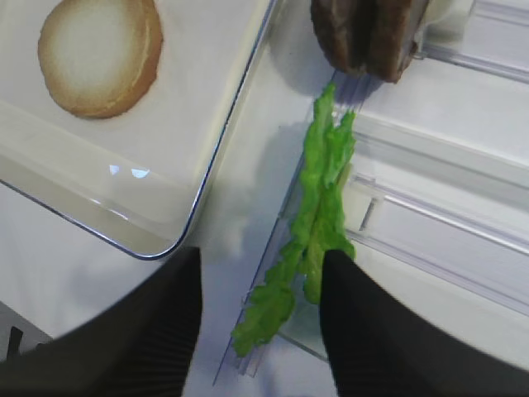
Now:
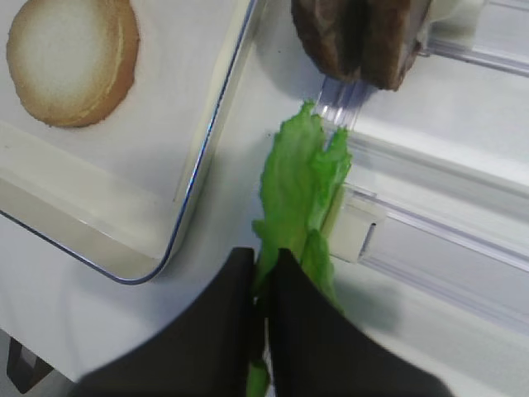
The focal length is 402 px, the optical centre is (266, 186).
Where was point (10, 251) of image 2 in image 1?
[28, 234]
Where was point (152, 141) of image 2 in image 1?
[171, 132]
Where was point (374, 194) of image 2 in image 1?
[373, 179]
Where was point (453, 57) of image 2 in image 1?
[444, 60]
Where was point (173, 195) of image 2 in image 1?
[189, 181]
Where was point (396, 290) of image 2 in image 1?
[392, 265]
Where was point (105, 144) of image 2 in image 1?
[126, 134]
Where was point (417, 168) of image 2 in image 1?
[411, 156]
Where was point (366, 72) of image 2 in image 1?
[372, 63]
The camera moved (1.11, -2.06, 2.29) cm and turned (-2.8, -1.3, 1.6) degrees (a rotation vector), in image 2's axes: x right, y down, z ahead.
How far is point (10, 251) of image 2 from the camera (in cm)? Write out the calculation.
Same point in image 1: (28, 234)
Lens distortion: small
With the camera's turn undone = (28, 234) rotated by (2.8, 1.3, -1.6) degrees = (42, 220)
Disparity in x = 42 - 10 = 32 px
Pixels from centre = 42 - 266 = -224 px
Depth = (focal length · move right - pixels from centre · move ahead) / disparity = (402 · 1.11 - (-224) · 2.29) / 32 = (446.22 - (-512.96)) / 32 = 959.18 / 32 = 30.0 cm
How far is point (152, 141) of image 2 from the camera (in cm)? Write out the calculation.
Same point in image 1: (171, 132)
Lens distortion: small
With the camera's turn undone = (171, 132) rotated by (2.8, 1.3, -1.6) degrees = (178, 115)
Disparity in x = 178 - 152 = 26 px
Pixels from centre = 178 - 266 = -88 px
Depth = (focal length · move right - pixels from centre · move ahead) / disparity = (402 · 1.11 - (-88) · 2.29) / 26 = (446.22 - (-201.52)) / 26 = 647.74 / 26 = 24.9 cm
